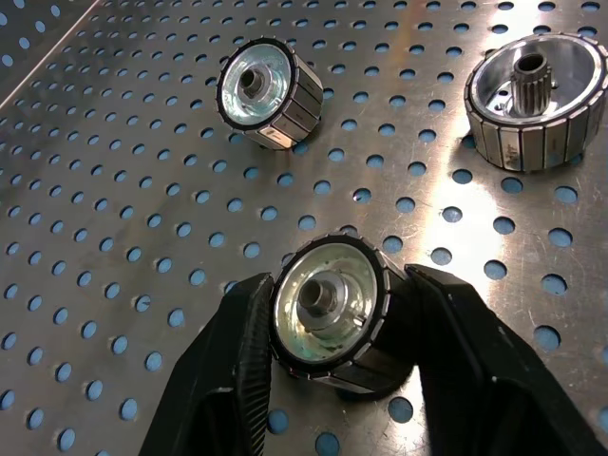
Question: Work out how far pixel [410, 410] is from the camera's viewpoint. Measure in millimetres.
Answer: 101 millimetres.

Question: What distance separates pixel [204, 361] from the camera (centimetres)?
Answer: 7.0 centimetres.

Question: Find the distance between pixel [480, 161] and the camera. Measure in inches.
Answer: 5.3 inches.

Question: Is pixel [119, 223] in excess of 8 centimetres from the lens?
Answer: Yes.

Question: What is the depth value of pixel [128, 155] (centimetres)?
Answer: 19.8 centimetres.

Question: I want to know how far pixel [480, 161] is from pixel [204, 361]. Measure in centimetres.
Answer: 11.8 centimetres.

